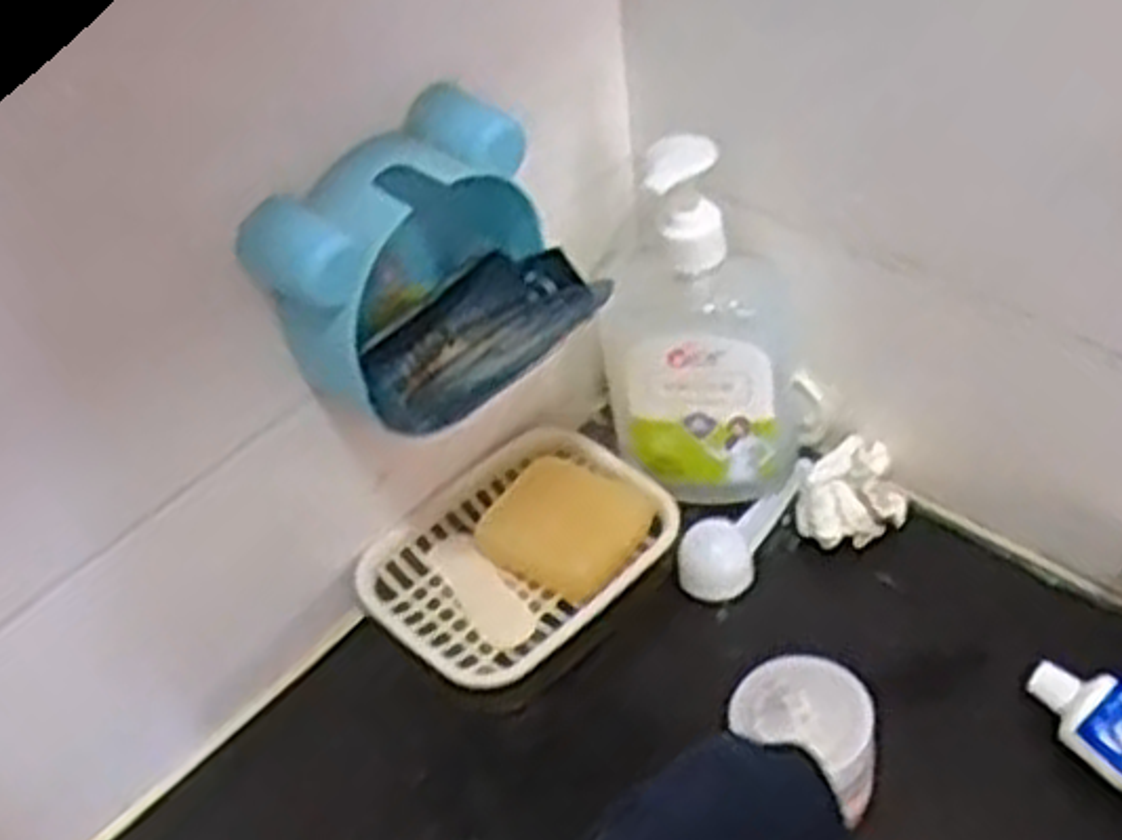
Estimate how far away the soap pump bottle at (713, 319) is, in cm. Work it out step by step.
Endpoints: (678, 133), (713, 504)
Actual size ≈ 17.3 cm
Size in the image = √((713 - 678)² + (504 - 133)²) = 373 px
Focal length ≈ 1490 px
Depth = focal length · actual size / size in the image = 1490 · 17.3 / 373 = 69.1 cm
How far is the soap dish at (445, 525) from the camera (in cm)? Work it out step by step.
Endpoints: (405, 649), (628, 464)
Actual size ≈ 13.5 cm
Size in the image = √((628 - 405)² + (649 - 464)²) = 290 px
Depth = focal length · actual size / size in the image = 1490 · 13.5 / 290 = 69.4 cm
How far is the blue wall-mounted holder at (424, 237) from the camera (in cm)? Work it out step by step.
Endpoints: (276, 316), (527, 144)
Actual size ≈ 12.1 cm
Size in the image = √((527 - 276)² + (316 - 144)²) = 304 px
Depth = focal length · actual size / size in the image = 1490 · 12.1 / 304 = 59.3 cm
